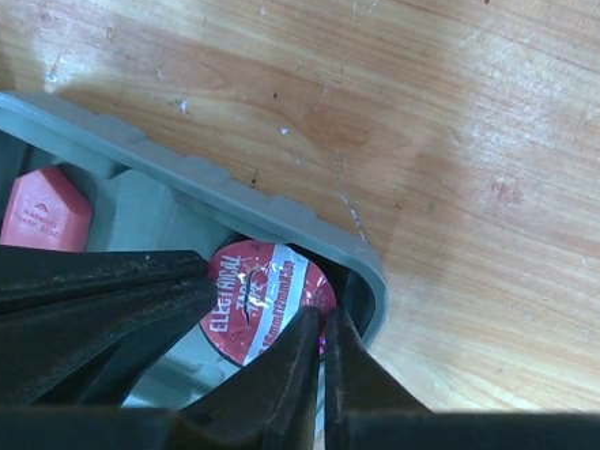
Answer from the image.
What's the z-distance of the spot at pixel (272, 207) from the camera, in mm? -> Around 147 millimeters.
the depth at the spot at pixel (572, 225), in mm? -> It's about 142 millimeters away.
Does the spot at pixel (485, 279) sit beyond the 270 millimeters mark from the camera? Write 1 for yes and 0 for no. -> 0
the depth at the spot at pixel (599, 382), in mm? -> It's about 157 millimeters away.
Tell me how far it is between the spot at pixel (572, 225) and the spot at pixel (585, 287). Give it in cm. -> It's about 2.1 centimeters.
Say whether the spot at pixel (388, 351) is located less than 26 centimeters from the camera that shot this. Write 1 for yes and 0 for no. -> 1
